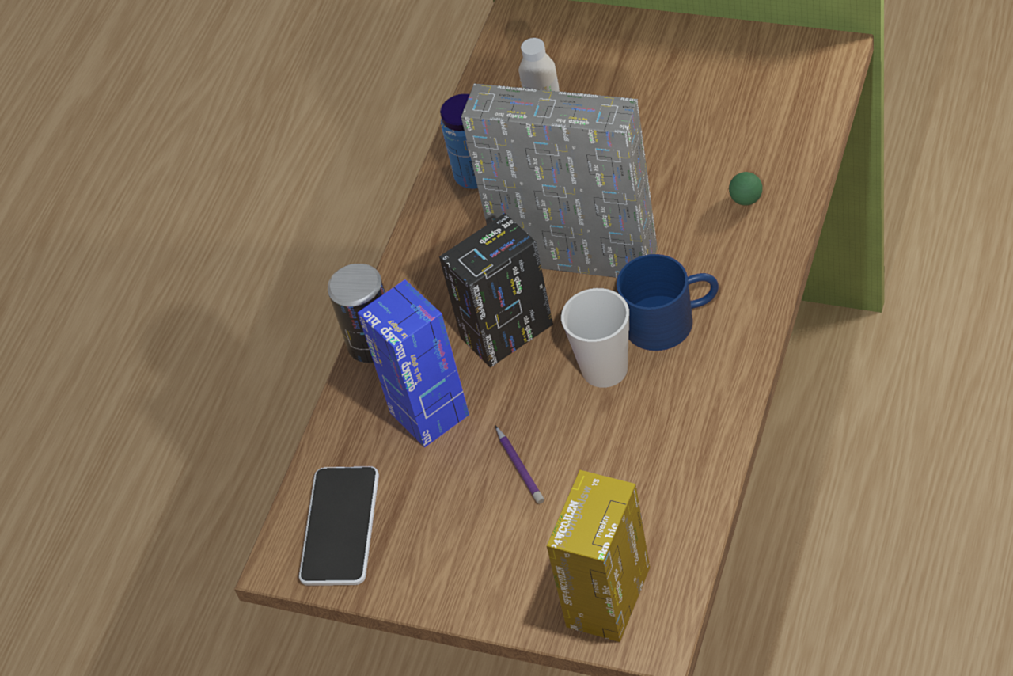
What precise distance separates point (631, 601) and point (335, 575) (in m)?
0.345

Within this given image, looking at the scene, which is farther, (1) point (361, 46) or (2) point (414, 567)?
(1) point (361, 46)

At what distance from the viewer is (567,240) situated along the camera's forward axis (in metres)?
2.526

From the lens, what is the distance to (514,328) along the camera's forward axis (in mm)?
2484

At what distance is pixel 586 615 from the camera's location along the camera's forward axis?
2.224 metres

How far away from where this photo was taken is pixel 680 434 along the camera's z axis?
2402 millimetres

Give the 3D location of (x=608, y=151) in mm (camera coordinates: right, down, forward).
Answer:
(119, -216, 2373)

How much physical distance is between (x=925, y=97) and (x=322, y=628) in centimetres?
137.6

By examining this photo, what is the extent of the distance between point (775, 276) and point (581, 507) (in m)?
0.516

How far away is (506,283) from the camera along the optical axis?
2.419 meters

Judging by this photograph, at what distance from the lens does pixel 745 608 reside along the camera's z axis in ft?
9.634

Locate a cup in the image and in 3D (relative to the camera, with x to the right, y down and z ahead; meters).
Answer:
[598, 335], at (0.111, -0.003, 2.470)

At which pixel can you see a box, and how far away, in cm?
(599,555), 211.5 cm

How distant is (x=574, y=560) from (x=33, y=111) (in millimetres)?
2018

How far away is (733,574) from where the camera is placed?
2.973 m

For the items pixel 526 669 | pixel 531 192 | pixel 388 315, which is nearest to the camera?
pixel 388 315

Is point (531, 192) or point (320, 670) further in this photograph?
point (320, 670)

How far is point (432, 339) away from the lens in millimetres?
2328

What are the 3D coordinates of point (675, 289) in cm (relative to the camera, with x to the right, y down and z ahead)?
(20.7, -6.0, 250.5)
